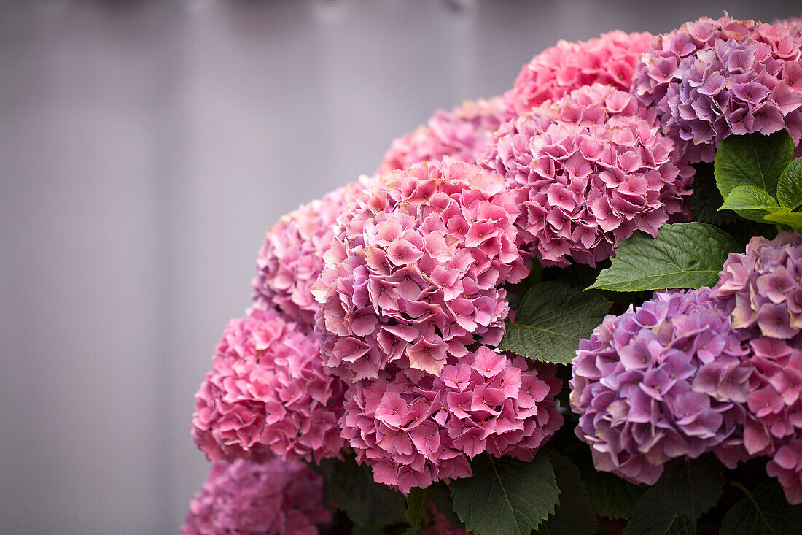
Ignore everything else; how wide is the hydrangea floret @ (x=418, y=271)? 141 mm
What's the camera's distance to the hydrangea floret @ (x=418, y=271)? 616 mm
